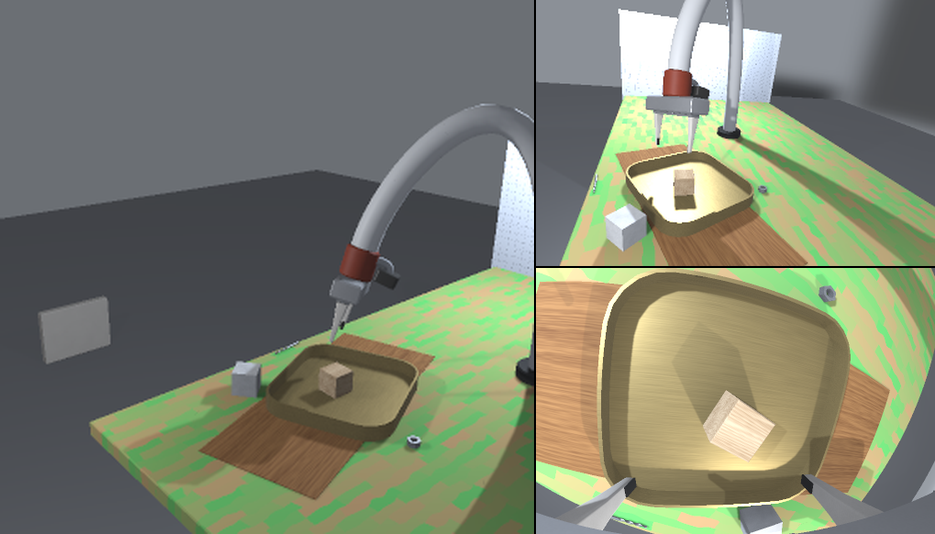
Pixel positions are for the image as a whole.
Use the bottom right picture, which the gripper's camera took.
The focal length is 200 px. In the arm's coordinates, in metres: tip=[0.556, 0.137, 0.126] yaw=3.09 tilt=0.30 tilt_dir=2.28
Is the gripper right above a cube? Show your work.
Cube: at (737, 426)
Spot straight below the gripper: (698, 429)
Offset right in the image ~ 0.027 m
Offset up in the image ~ 0.015 m
Image right, in the arm's axes = (cos(yaw), sin(yaw)) = (cos(3.09), sin(3.09)) = (-0.999, 0.052)
Image up, in the arm's axes = (-sin(yaw), cos(yaw)) = (-0.052, -0.999)
Move = offset right * image right + offset up * image up = 0.027 * (-0.999, 0.052) + 0.015 * (-0.052, -0.999) = (-0.028, -0.014) m
Goal = tip + move = (0.556, 0.137) + (-0.028, -0.014) = (0.528, 0.123) m
Distance to move = sqrt((-0.028)**2 + (-0.014)**2) = 0.031 m
Lined up (within 0.02 m)? 0.031 >= 0.02, so no
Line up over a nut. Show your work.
Nut: at (829, 292)
Spot straight below the gripper: (698, 429)
Offset right in the image ~ 0.162 m
Offset up in the image ~ 0.160 m
Image right, in the arm's axes = (cos(yaw), sin(yaw)) = (cos(3.09), sin(3.09)) = (-0.999, 0.052)
Image up, in the arm's axes = (-sin(yaw), cos(yaw)) = (-0.052, -0.999)
Move = offset right * image right + offset up * image up = 0.162 * (-0.999, 0.052) + 0.160 * (-0.052, -0.999) = (-0.170, -0.151) m
Goal = tip + move = (0.556, 0.137) + (-0.170, -0.151) = (0.386, -0.014) m
Distance to move = sqrt((-0.170)**2 + (-0.151)**2) = 0.227 m
Already lined up (within 0.02 m)? 0.227 >= 0.02, so no
